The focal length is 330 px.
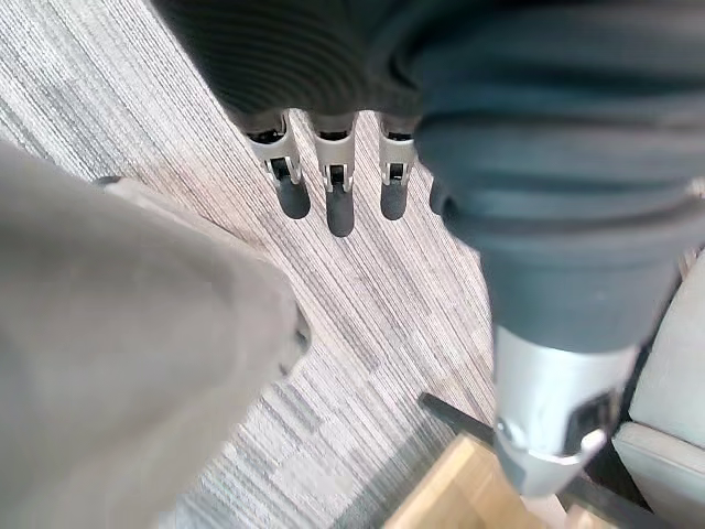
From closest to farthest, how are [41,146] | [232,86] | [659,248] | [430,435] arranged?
[659,248]
[232,86]
[41,146]
[430,435]

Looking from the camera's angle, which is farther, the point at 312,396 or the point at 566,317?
the point at 312,396

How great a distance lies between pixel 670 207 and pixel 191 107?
1.498ft

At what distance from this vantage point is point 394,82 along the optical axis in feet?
0.197

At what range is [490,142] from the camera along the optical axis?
0.145ft

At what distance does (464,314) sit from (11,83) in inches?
25.71

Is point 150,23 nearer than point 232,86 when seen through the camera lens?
No

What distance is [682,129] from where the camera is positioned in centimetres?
4.0

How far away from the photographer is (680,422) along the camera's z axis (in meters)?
0.556

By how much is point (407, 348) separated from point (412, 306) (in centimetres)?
7.0

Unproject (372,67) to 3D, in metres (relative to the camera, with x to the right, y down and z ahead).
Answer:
(0.002, -0.036, 0.058)

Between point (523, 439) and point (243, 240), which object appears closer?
point (523, 439)

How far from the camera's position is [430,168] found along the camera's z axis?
0.054m

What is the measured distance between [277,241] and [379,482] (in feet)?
1.358

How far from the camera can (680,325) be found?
2.082 ft

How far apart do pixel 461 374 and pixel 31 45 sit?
2.329 feet

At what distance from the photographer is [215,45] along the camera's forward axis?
61 mm

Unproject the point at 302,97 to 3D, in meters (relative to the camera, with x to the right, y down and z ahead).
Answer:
(-0.013, -0.038, 0.072)

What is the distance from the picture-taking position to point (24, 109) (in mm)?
326

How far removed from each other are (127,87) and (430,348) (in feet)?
1.765

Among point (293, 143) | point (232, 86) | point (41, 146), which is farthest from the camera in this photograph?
point (41, 146)

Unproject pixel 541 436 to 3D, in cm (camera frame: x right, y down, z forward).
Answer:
(3.2, 2.9, 6.1)

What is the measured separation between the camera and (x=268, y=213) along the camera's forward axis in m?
0.438
